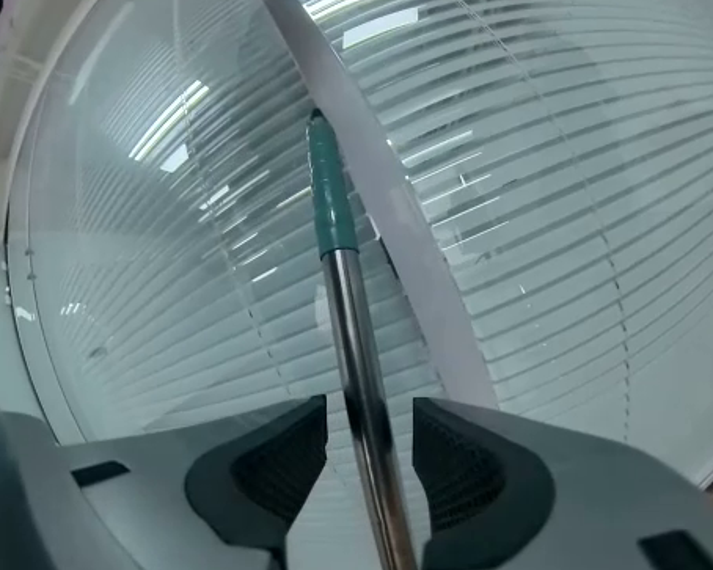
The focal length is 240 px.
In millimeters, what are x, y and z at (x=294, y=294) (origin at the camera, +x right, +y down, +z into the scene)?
(-53, 8, 198)

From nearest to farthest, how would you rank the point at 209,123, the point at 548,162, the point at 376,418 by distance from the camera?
the point at 376,418 < the point at 548,162 < the point at 209,123

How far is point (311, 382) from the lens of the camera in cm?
20.6

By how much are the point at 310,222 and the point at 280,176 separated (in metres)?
0.05

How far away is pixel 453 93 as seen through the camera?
5.60 inches

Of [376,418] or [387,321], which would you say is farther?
[387,321]

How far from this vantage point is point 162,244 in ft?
0.75

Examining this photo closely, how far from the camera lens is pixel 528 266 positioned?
14.9 centimetres

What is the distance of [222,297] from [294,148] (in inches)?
6.12

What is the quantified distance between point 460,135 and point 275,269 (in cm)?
18.2

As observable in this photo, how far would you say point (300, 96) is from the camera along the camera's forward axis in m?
0.17

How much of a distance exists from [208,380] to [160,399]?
0.424 ft

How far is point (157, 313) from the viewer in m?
0.24

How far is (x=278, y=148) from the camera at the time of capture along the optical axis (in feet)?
0.60

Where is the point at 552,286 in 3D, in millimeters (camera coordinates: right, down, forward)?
(145, 2, 146)

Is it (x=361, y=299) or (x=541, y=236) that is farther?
(x=541, y=236)

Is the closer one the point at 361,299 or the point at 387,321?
the point at 361,299

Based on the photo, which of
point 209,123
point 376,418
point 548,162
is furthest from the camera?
point 209,123

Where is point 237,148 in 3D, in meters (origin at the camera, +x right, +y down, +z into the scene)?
(-0.112, -0.129, 0.192)

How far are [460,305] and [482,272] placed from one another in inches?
1.12

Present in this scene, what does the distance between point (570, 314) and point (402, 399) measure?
0.496 feet

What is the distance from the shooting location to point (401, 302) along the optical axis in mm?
177

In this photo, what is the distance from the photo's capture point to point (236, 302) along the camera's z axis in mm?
213
